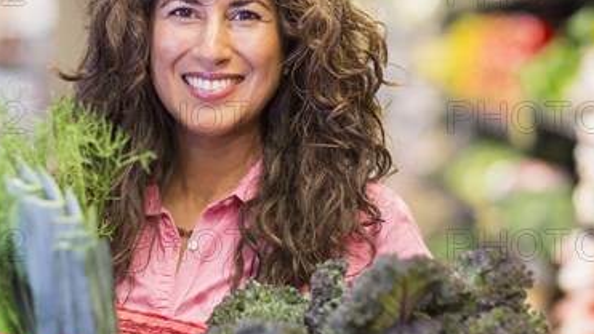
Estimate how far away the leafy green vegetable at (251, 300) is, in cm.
185.4
